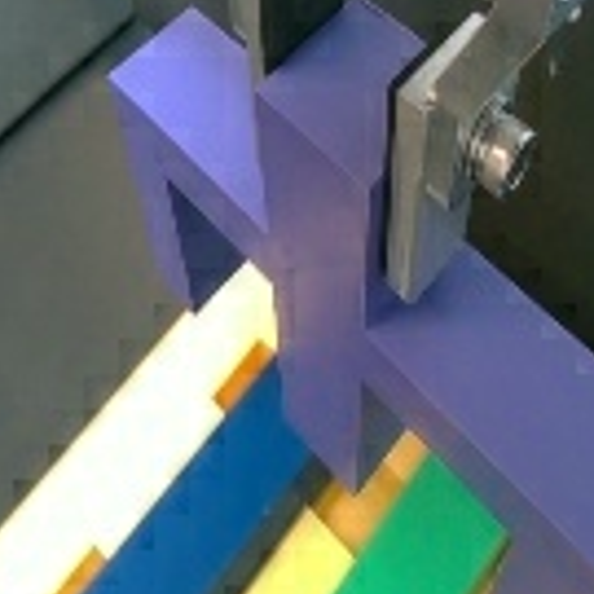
<question>distance the spot at (6, 455) and the spot at (200, 103)
Measure in centimetres.</question>
<answer>26.0 cm.</answer>
<question>Which is nearer to the camera, would you say: the spot at (477, 160) or the spot at (169, 521)?</question>
<answer>The spot at (477, 160).</answer>
<question>So how much further back is the spot at (6, 455) than the spot at (204, 411), then in centimetres?</question>
<answer>6.6 cm.</answer>
<question>Which object lies further away from the lens, the spot at (200, 103) or the spot at (121, 257)?</question>
<answer>The spot at (121, 257).</answer>
